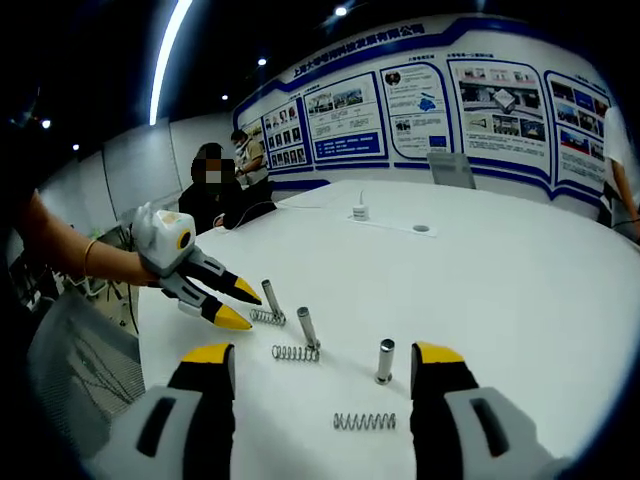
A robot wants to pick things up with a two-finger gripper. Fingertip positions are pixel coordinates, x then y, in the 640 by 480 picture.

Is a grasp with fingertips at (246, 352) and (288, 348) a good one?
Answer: No

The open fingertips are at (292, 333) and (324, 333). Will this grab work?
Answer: Yes

